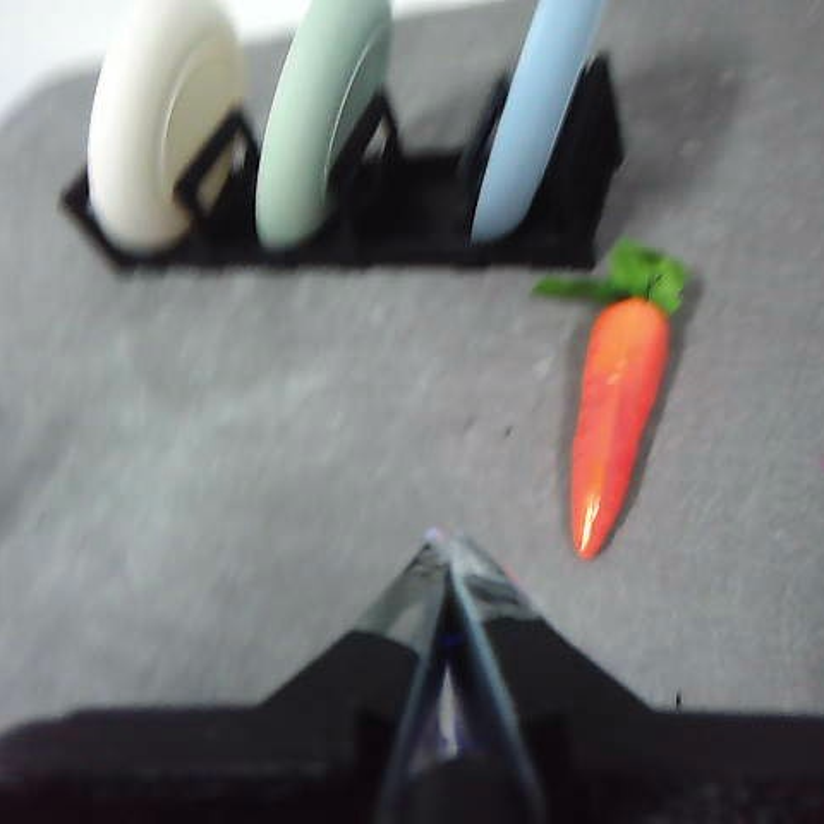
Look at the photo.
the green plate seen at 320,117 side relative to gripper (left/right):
left
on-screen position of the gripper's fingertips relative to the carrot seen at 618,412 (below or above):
below
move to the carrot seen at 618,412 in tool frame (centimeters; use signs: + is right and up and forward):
+8.3, -6.6, +23.6
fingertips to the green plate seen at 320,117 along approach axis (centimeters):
35.0
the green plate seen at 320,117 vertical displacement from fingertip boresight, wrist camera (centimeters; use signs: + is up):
+6.8
